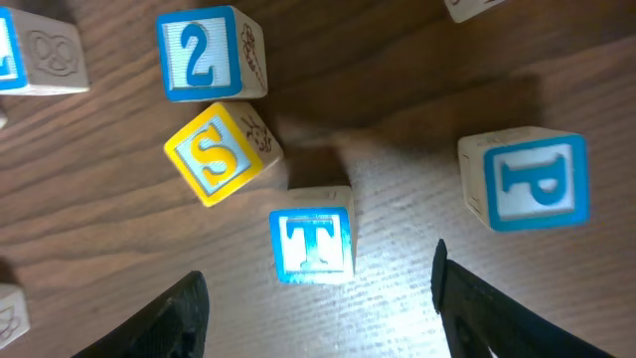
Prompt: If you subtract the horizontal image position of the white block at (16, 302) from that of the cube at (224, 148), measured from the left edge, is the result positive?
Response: yes

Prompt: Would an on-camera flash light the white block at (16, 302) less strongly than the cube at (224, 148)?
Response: yes

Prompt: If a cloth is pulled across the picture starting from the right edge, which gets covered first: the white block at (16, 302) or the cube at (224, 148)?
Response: the cube

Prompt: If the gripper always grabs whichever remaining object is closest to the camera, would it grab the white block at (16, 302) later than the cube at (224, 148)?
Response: yes

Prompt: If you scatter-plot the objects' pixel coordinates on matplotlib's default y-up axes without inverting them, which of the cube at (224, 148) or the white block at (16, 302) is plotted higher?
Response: the white block

